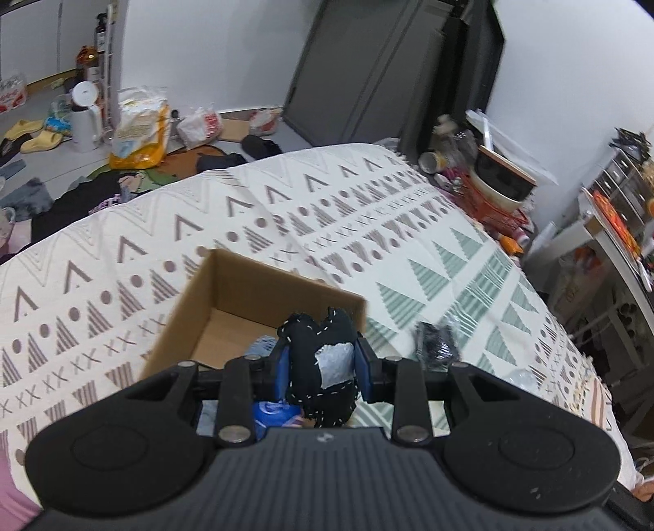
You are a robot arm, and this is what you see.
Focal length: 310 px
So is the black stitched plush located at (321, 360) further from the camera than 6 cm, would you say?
yes
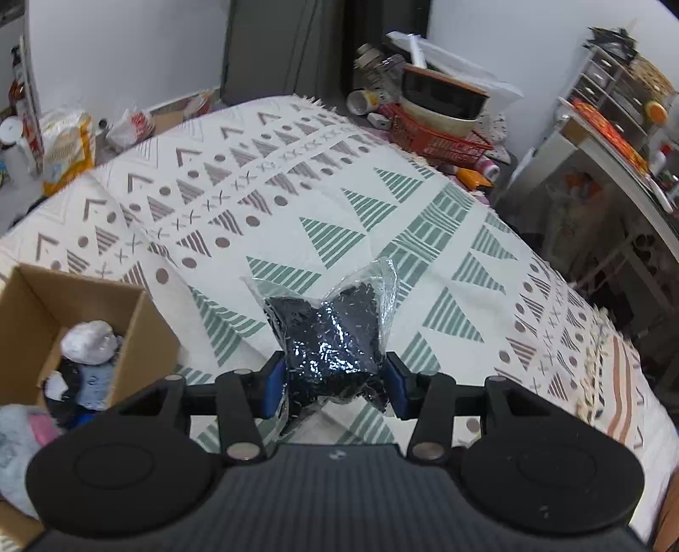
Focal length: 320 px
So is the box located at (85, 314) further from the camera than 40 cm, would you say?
no
